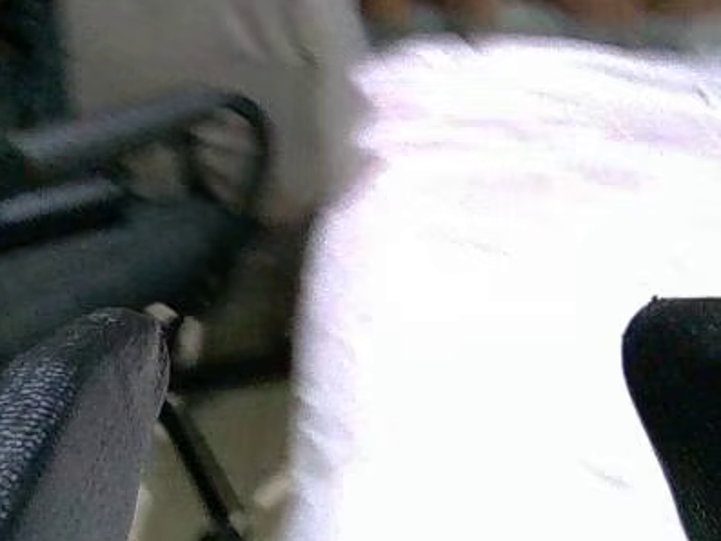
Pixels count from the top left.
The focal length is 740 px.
In camera coordinates, the point at (128, 44) has a depth of 87.2cm.
The segment joining the point at (592, 236) and the point at (456, 84) has a length of 39.2cm.
The depth of the point at (173, 245) is 83.4cm.
The point at (456, 84) has a depth from the camera of 100.2cm.
Of the point at (433, 137) and the point at (556, 443), the lower depth value goes to the point at (556, 443).
The z-distance from the camera to the point at (592, 236) is 69.0cm.
